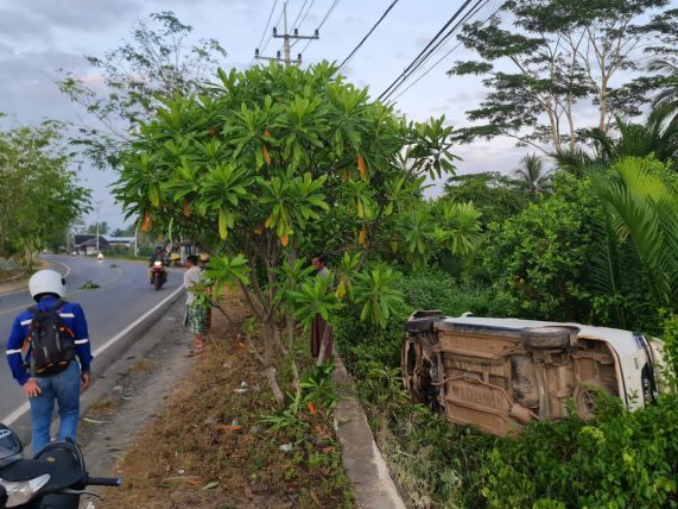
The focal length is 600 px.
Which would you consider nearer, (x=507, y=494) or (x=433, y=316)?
(x=507, y=494)

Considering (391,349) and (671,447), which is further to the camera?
(391,349)

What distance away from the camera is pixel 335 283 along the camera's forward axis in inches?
238

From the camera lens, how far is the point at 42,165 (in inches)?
1301

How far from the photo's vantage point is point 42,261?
76.2 metres

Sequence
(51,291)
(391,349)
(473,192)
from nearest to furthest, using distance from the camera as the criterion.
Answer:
1. (51,291)
2. (391,349)
3. (473,192)

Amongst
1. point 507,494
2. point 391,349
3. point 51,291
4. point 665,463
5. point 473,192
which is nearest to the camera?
point 665,463

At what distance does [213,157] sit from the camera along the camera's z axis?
15.9 ft

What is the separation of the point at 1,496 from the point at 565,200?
623cm

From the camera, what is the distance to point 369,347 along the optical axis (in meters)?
7.39

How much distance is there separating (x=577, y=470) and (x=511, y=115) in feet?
101

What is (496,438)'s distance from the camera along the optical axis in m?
4.96

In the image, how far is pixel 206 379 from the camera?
7.82 m

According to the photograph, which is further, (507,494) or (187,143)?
(187,143)

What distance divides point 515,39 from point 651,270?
88.9 feet

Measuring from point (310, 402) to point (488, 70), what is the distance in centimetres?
2836

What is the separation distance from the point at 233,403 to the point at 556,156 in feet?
24.1

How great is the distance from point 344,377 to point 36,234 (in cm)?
4197

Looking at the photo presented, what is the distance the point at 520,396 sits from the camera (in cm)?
482

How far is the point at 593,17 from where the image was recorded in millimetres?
27490

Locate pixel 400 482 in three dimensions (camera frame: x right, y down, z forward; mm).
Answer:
(446, 1630, 4385)

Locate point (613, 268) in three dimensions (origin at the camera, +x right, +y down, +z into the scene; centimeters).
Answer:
(271, 13, 588)

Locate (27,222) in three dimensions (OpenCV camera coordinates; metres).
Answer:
(-18.10, -1.86, 35.90)
